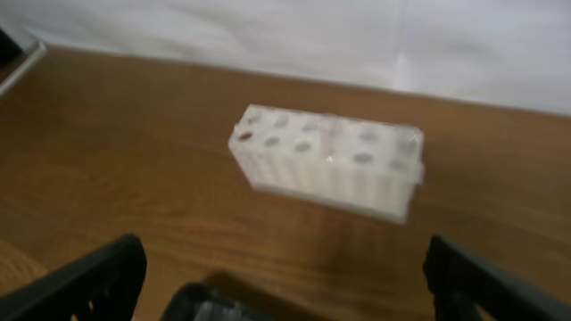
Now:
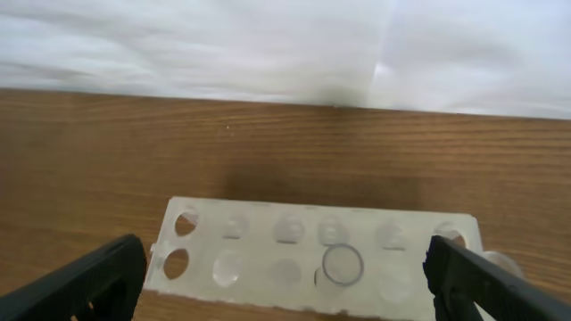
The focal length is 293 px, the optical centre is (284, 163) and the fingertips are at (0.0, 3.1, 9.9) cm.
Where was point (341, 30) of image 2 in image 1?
[370, 30]
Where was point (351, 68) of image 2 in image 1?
[379, 58]
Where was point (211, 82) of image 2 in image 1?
[281, 62]
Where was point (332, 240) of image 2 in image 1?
[333, 134]
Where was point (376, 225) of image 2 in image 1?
[362, 130]
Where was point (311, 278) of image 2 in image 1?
[317, 151]
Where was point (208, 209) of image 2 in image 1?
[267, 113]
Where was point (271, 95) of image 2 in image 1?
[322, 75]
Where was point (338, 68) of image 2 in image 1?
[369, 57]
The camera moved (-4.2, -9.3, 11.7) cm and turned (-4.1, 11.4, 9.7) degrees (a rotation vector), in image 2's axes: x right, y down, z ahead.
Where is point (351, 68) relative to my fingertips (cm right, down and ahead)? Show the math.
Same point in image 1: (379, 58)
Lens distortion: small
Corrected for the turn = (379, 58) rotated by (4.1, -11.4, -9.7) degrees = (299, 29)
Parallax in x = 299 − 351 = -52 px
Pixels from centre = 299 − 284 = 15 px
Depth = (focal length × move right − pixels from centre × move ahead) ÷ parallax = (293 × (-4.2) − 15 × 11.7) ÷ (-52) = (-1230.6 − 175.5) ÷ (-52) = -1406.1 ÷ (-52) = 27.0 cm
Right of the camera = (x − centre x) × depth ÷ focal length = (351 − 284) × 27.0 ÷ 293 = 6.2 cm
Down from the camera = (y − centre y) × depth ÷ focal length = (68 − 163) × 27.0 ÷ 293 = -8.8 cm
From the fingertips = (right, down, depth) − fingertips = (6.2, -8.8, 27.0) − (0.0, 3.1, 9.9) = (6.2, -11.9, 17.1) cm
If I closed now, would that point be between the fingertips? no
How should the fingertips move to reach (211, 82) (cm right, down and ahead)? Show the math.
Same point in image 1: (281, 62)
Lens distortion: small
Corrected for the turn = (281, 62) rotated by (4.1, -11.4, -9.7) degrees = (201, 42)
Parallax in y = 42 − 82 = -40 px
Pixels from centre = 42 − 163 = -121 px
Depth = (focal length × move down − pixels from centre × move ahead) ÷ parallax = (293 × (-9.3) − (-121) × 11.7) ÷ (-40) = (-2724.9 − (-1415.7)) ÷ (-40) = -1309.2 ÷ (-40) = 32.7 cm
Right of the camera = (x − centre x) × depth ÷ focal length = (211 − 284) × 32.7 ÷ 293 = -8.1 cm
Down from the camera = (y − centre y) × depth ÷ focal length = (82 − 163) × 32.7 ÷ 293 = -9.0 cm
From the fingertips = (right, down, depth) − fingertips = (-8.1, -9.0, 32.7) − (0.0, 3.1, 9.9) = (-8.1, -12.1, 22.8) cm
If I closed now, would that point be between the fingertips? no
